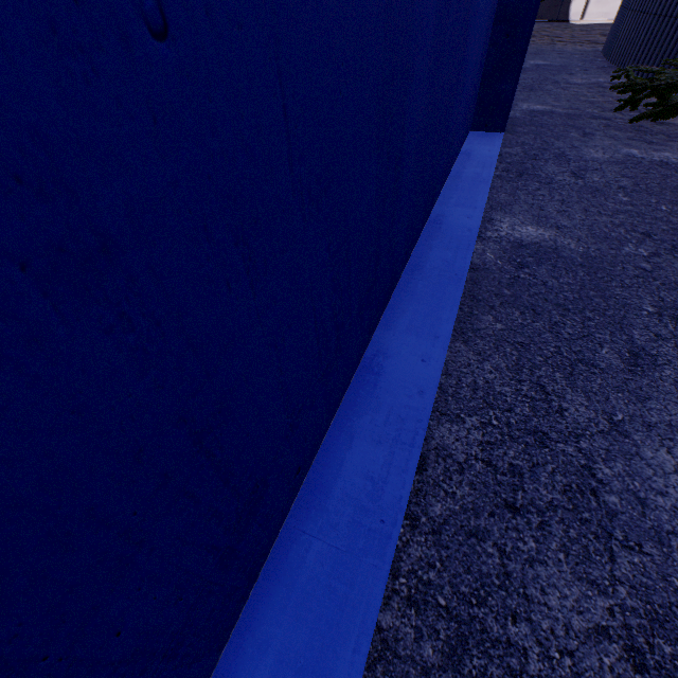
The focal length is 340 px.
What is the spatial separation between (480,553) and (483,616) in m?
0.22

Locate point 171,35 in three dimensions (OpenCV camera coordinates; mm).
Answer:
(-240, -433, 484)

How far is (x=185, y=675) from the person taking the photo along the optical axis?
3.39 ft

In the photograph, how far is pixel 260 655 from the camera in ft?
4.12

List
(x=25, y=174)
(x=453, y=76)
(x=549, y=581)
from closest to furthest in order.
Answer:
(x=25, y=174), (x=549, y=581), (x=453, y=76)

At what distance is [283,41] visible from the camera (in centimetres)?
71

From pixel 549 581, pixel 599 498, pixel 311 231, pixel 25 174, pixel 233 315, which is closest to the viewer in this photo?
pixel 25 174

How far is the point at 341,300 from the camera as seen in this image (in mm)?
1510

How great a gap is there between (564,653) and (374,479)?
915mm

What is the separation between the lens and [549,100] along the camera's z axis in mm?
6531

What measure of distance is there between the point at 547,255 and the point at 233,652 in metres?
3.42

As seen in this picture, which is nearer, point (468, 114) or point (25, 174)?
point (25, 174)

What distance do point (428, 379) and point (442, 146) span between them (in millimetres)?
2272

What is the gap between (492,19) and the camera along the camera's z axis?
4215 millimetres

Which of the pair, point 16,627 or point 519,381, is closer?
point 16,627

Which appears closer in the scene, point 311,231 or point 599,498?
point 311,231

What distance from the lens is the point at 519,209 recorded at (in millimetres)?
3609

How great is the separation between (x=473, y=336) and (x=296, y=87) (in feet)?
6.49

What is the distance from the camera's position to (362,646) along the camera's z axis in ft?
4.14

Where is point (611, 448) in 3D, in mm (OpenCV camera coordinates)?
(1437, 578, 1786)

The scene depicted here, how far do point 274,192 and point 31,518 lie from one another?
2.46ft

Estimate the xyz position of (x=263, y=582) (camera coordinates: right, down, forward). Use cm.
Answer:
(-32, 101, 141)

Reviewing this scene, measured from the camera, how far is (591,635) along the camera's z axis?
1292 mm
